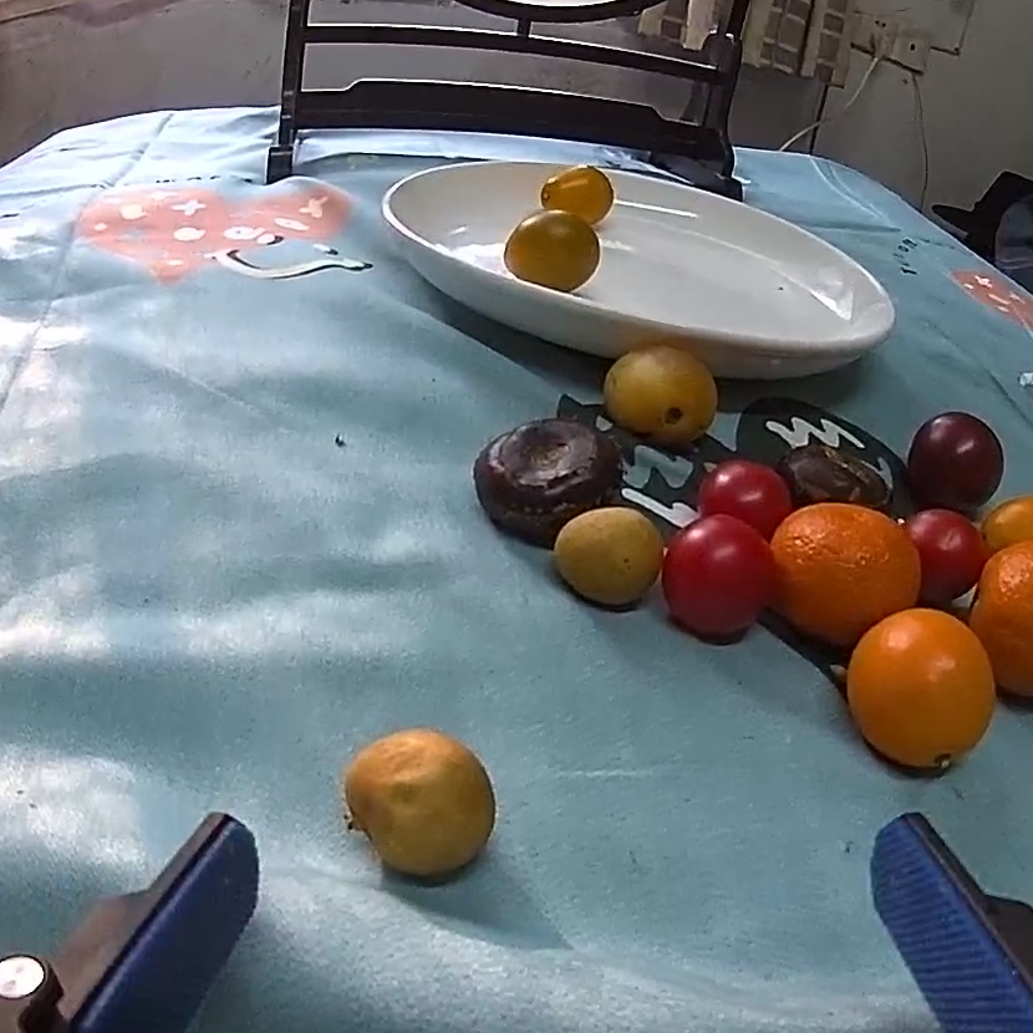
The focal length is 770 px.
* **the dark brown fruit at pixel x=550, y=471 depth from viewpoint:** 21.3 cm
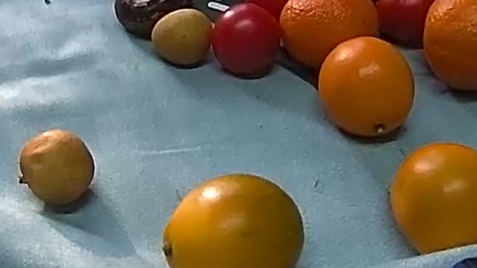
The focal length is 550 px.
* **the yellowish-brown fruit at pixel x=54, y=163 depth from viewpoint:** 18.4 cm
